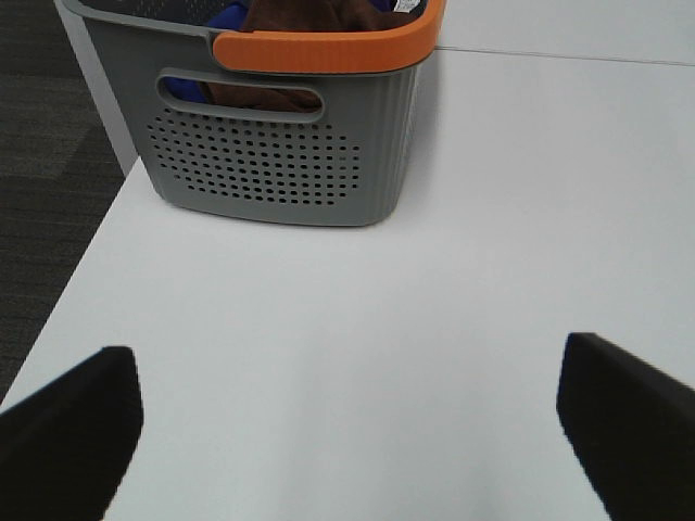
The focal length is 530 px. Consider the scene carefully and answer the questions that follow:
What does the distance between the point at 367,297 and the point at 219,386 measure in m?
0.133

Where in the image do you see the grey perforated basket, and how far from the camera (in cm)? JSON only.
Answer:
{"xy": [273, 163], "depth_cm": 42.5}

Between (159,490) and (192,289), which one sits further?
(192,289)

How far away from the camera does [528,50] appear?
2.282 ft

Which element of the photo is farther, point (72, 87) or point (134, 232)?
point (72, 87)

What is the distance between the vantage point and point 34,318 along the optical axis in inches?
48.78

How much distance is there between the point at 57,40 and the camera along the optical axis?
6.745 feet

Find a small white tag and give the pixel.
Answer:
(407, 5)

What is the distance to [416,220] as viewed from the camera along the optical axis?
1.626 ft

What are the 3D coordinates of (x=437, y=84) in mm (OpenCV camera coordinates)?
(110, -183, 646)

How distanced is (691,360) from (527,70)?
40.0 centimetres

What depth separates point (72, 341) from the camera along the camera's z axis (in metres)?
0.412

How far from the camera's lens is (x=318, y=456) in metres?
0.354

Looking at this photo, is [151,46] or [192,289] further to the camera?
[192,289]

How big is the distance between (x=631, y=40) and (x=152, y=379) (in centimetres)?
70.9

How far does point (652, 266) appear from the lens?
462 mm

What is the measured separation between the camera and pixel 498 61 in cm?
68.0

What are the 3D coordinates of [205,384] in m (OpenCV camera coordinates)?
(-0.101, 0.107, 0.388)

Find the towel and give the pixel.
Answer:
[305, 16]

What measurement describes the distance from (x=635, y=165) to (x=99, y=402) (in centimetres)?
57.1
